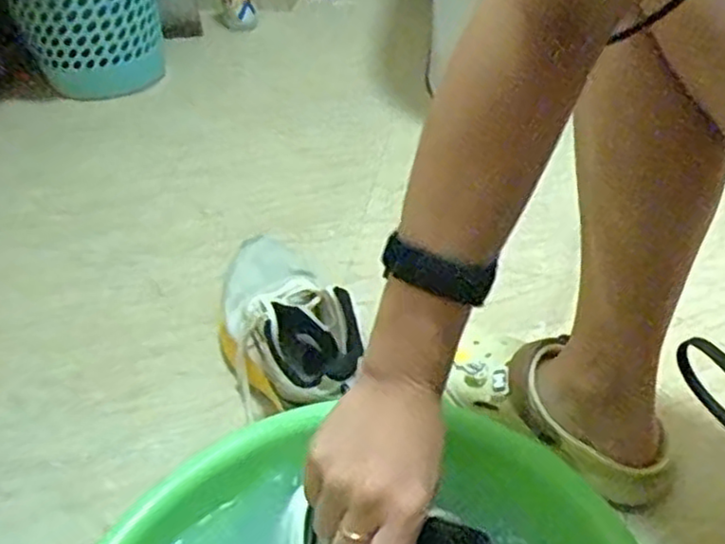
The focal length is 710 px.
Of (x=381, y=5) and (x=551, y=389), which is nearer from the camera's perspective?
(x=551, y=389)

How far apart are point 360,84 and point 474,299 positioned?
1.244 metres

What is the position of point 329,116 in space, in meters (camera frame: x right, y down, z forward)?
(-0.070, -0.335, 1.511)

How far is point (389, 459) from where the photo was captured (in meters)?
0.383

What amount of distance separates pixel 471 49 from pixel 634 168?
0.187 m

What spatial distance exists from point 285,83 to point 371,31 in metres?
0.266

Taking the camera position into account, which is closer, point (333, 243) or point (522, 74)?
point (522, 74)

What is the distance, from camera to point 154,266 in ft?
2.808

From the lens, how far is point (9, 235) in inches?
36.70

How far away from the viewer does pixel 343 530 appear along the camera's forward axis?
389mm

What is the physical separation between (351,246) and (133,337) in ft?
0.852

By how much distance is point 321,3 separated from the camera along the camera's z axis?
57.50 inches

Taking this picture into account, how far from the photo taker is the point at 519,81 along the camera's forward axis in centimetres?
35.7

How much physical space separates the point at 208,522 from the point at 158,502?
0.045 m

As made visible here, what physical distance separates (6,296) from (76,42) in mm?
444

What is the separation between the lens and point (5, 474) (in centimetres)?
65.9

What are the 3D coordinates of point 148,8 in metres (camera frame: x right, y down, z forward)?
(-0.334, -0.415, 1.126)

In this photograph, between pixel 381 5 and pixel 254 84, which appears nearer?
pixel 254 84

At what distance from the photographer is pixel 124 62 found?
114.1 centimetres

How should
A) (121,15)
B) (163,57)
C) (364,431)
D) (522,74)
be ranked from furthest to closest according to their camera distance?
1. (163,57)
2. (121,15)
3. (364,431)
4. (522,74)

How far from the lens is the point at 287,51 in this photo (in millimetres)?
1433

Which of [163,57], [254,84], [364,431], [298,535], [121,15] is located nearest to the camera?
[364,431]

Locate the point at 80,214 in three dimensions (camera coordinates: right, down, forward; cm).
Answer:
(-36.6, -7.6, 96.2)
